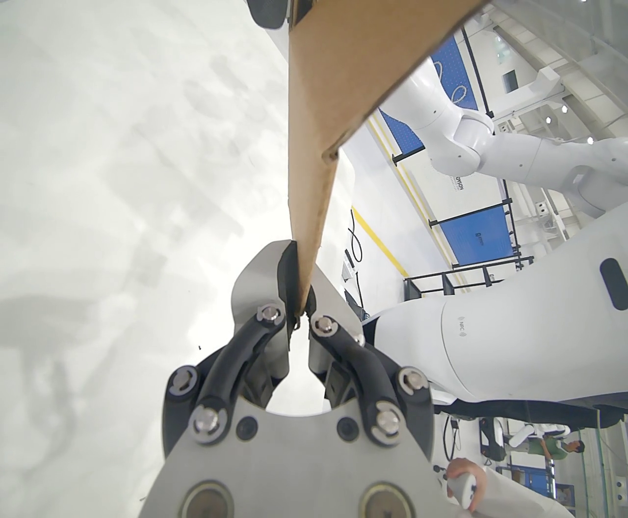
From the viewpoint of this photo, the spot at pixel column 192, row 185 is 11.5 inches away.
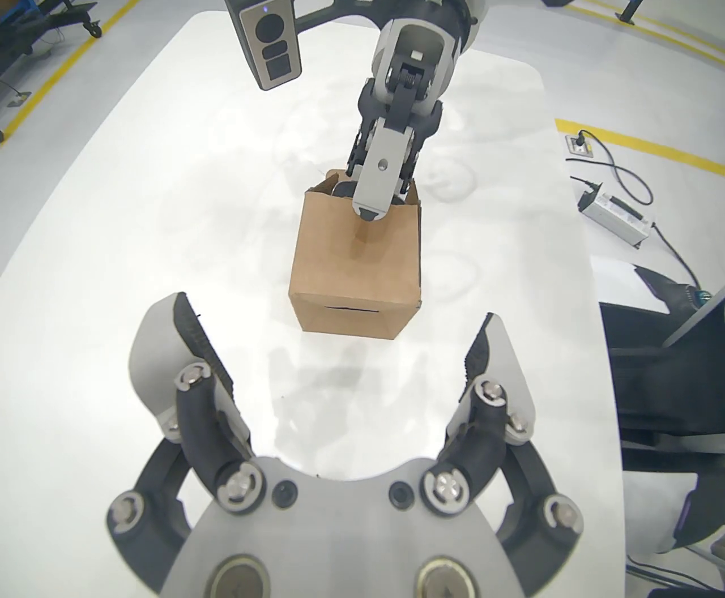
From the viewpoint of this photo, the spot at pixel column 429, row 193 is 11.9 inches away.
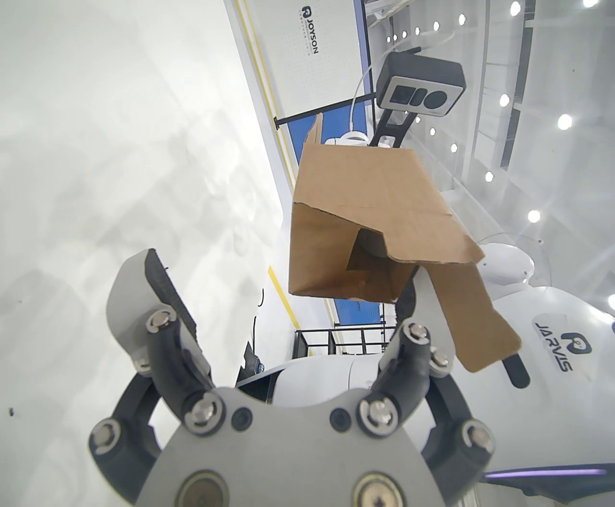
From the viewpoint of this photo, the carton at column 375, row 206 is 4.6 inches away.
